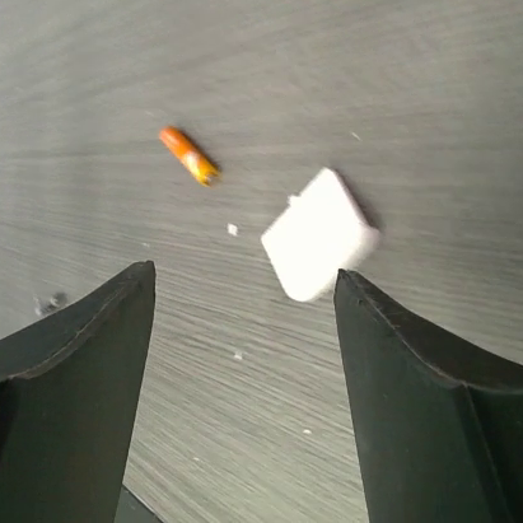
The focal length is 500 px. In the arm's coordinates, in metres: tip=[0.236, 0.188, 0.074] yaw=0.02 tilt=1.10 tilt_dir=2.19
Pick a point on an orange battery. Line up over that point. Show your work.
Orange battery: at (201, 167)
Where the gripper would land: (356, 261)
Error right in the image ≈ -0.085 m
Error up in the image ≈ 0.038 m
Image right, in the arm's axes = (cos(yaw), sin(yaw)) = (cos(0.02), sin(0.02)) = (1.000, 0.020)
Image up, in the arm's axes = (-sin(yaw), cos(yaw)) = (-0.020, 1.000)
Move = error right × image right + error up × image up = -0.085 × (1.000, 0.020) + 0.038 × (-0.020, 1.000) = (-0.086, 0.036) m
Goal = tip + move = (0.236, 0.188) + (-0.086, 0.036) = (0.150, 0.224) m
Distance to move = √((-0.086)² + 0.036²) = 0.093 m
Lined up before moving (within 0.02 m)? 0.093 ≥ 0.02, so no
